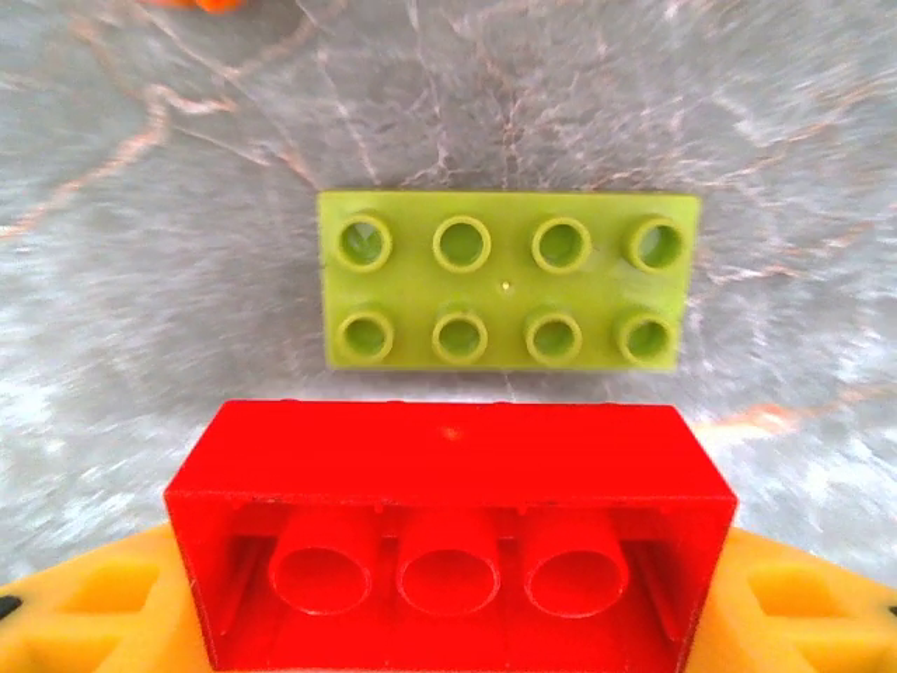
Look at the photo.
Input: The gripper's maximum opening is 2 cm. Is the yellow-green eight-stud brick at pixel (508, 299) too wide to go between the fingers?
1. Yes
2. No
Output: 1
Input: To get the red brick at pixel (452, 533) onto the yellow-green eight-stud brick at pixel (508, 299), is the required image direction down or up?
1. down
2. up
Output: 2
